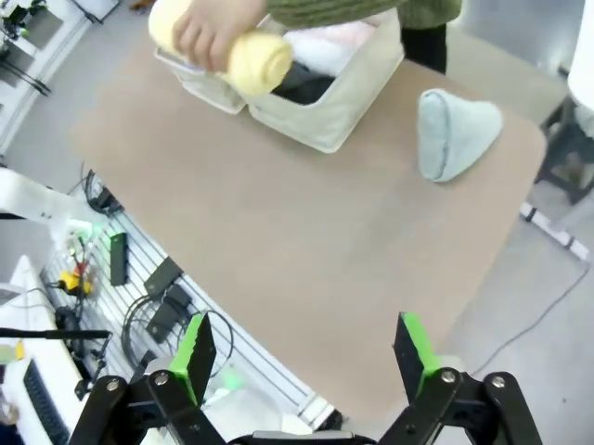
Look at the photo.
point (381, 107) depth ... 0.581 m
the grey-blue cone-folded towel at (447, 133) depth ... 0.390 m
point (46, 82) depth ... 2.919 m
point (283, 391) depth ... 0.654 m
